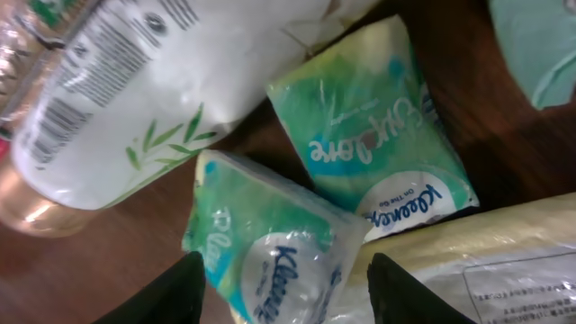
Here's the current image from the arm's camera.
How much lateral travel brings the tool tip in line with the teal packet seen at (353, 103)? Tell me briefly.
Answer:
Approximately 2.3 cm right.
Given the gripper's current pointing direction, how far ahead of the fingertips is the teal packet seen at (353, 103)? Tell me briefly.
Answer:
Around 2.5 cm to go.
